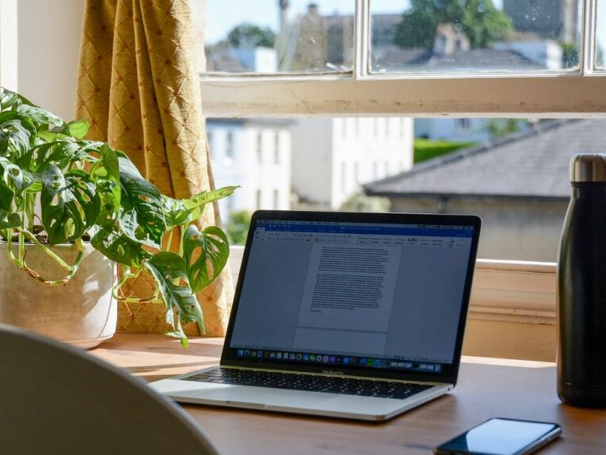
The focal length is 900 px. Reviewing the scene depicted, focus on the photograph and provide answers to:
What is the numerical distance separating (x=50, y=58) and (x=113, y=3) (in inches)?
8.2

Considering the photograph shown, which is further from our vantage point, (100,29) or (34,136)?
(100,29)

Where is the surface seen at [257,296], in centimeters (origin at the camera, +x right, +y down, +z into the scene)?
(-6, 9, 120)

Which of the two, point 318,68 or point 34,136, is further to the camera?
point 318,68

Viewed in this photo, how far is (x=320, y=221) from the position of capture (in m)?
1.20

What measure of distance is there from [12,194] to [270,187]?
2128 centimetres

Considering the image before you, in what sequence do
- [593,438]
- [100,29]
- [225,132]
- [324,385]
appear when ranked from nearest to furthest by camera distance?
[593,438], [324,385], [100,29], [225,132]

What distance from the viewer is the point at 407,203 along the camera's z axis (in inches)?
772

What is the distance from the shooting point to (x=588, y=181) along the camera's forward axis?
959mm

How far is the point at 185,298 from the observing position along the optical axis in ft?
3.86

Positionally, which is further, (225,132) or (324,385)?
(225,132)

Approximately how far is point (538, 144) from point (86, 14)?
20.8 meters

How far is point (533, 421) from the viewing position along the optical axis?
904mm

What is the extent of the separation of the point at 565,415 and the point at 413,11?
87cm

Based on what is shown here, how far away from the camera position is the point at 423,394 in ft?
3.28

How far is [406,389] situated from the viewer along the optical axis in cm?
103

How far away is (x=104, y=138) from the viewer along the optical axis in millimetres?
1494

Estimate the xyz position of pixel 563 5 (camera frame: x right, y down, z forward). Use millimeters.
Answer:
(430, -367, 1485)

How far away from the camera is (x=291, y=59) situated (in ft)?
5.43

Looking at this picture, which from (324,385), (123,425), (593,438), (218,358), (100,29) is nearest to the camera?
(123,425)

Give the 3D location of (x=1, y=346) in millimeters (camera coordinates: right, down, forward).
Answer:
(-175, 69, 520)

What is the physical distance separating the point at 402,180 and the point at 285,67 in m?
17.9

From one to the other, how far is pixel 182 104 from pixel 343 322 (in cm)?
49
